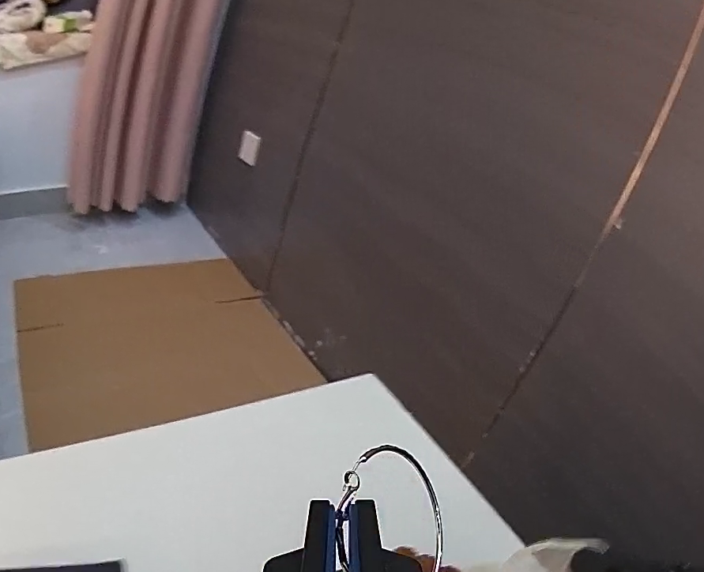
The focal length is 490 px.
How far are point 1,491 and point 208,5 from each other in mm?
1515

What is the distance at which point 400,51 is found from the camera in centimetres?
90.4

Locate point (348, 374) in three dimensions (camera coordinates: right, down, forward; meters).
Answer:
(-0.009, 0.200, 1.082)

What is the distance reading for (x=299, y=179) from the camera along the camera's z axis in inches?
46.95

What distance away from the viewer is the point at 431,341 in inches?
34.98

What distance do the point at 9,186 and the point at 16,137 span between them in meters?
0.184

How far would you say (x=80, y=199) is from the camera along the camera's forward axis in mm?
1415

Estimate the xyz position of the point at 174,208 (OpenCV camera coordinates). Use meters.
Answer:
(-0.667, -0.314, 1.761)

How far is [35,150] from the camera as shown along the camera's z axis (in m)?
1.366

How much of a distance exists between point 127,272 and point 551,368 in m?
1.151

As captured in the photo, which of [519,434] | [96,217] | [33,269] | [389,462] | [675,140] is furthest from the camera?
[96,217]

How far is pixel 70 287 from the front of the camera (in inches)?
46.23

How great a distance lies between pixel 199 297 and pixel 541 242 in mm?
931

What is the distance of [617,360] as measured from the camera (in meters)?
0.607

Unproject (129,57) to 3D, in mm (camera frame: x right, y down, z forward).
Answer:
(-654, -734, 1263)

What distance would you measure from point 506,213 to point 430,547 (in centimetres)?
56.3

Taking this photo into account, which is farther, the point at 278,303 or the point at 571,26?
the point at 278,303

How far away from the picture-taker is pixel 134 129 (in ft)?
4.615

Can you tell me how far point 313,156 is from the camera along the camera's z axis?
1.143 m

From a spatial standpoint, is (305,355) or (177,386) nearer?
(177,386)

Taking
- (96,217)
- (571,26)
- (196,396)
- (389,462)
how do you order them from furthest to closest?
(96,217) → (196,396) → (571,26) → (389,462)

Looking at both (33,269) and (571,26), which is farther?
(33,269)

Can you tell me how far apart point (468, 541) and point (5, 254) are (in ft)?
4.884
